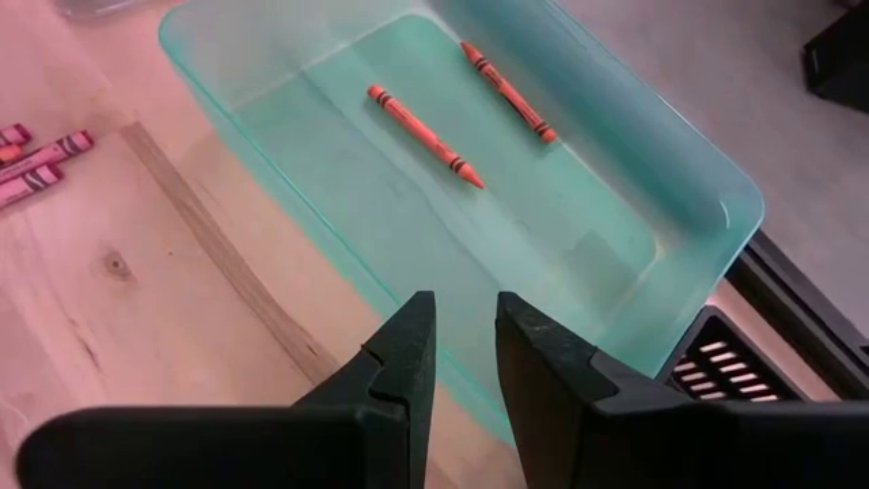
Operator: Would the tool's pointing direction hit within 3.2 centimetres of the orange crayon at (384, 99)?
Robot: No.
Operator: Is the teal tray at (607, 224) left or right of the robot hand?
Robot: Right, as far as I can tell.
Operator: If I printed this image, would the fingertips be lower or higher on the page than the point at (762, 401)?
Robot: In the image, the fingertips appear higher than the point at (762, 401).
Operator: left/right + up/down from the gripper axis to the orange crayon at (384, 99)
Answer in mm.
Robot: It's 39 millimetres to the left and 42 millimetres up.
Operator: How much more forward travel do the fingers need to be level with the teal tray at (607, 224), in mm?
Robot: About 169 millimetres, forward only.
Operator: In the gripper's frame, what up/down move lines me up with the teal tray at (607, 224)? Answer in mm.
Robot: For the arm to point straight at the teal tray at (607, 224), its up/down shift in the gripper's frame is 33 millimetres down.
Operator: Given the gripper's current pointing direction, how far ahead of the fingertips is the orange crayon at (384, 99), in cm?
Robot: Approximately 18.4 centimetres.
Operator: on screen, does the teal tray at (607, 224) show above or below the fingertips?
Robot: In the image, the teal tray at (607, 224) is above the fingertips.
